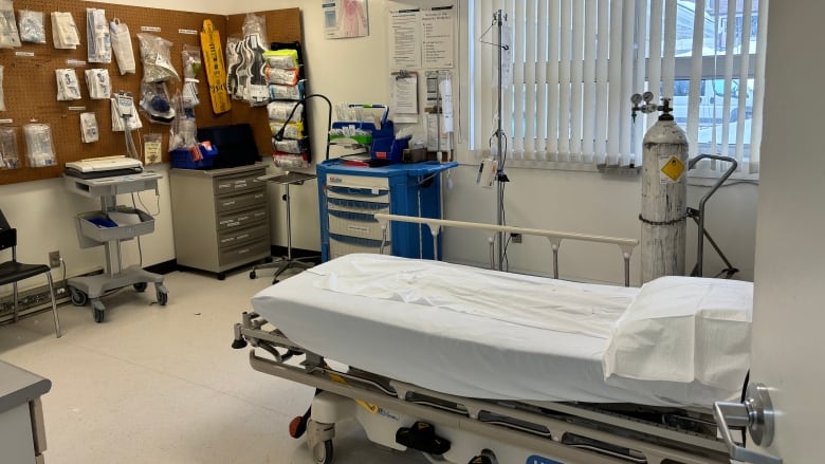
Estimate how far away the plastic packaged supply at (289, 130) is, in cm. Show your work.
Edges: (269, 129), (303, 130)
True size ≈ 27.4 cm
Size in the image = √((303 - 269)² + (130 - 129)²) = 34 px
Focal length ≈ 670 px
Depth = focal length × true size / size in the image = 670 × 27.4 / 34 = 539.9 cm
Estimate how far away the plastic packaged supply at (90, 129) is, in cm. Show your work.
Edges: (88, 112), (90, 143)
True size ≈ 22.4 cm
Size in the image = √((90 - 88)² + (143 - 112)²) = 31 px
Depth = focal length × true size / size in the image = 670 × 22.4 / 31 = 484.1 cm
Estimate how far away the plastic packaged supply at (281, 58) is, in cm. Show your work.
Edges: (264, 59), (298, 59)
True size ≈ 27.6 cm
Size in the image = 298 - 264 = 34 px
Depth = focal length × true size / size in the image = 670 × 27.6 / 34 = 543.9 cm
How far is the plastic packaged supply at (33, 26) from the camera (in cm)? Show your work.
Edges: (32, 10), (32, 43)
True size ≈ 21.5 cm
Size in the image = 43 - 10 = 33 px
Depth = focal length × true size / size in the image = 670 × 21.5 / 33 = 436.5 cm
